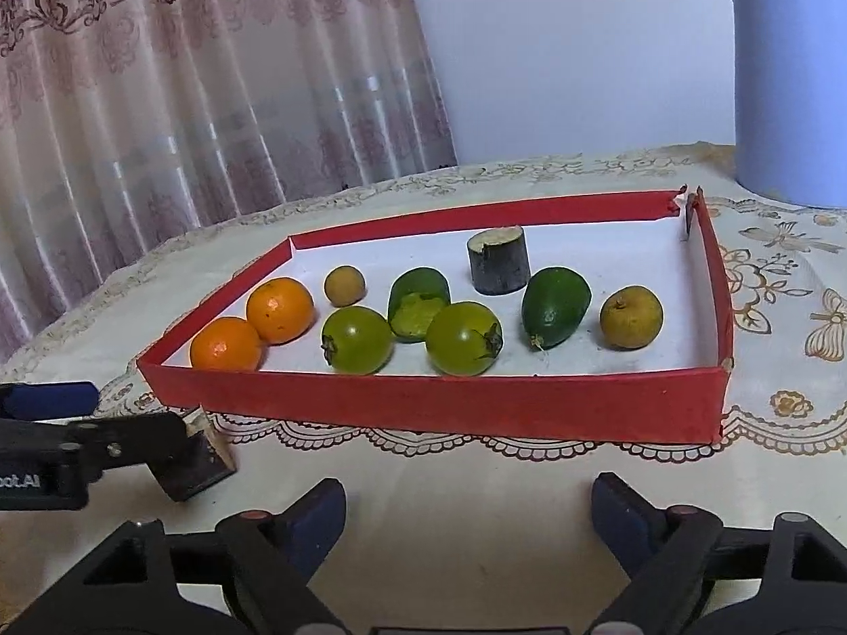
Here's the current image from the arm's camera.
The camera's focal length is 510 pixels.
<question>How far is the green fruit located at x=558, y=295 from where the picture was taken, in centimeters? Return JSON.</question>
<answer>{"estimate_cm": 23.1}</answer>
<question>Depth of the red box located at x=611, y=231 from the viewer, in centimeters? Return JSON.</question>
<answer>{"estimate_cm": 31.2}</answer>
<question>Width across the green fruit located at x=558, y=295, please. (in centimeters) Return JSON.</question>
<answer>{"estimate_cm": 2.9}</answer>
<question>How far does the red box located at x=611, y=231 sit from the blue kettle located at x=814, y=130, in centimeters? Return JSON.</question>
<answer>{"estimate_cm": 21.4}</answer>
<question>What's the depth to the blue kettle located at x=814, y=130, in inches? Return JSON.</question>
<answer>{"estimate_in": 12.1}</answer>
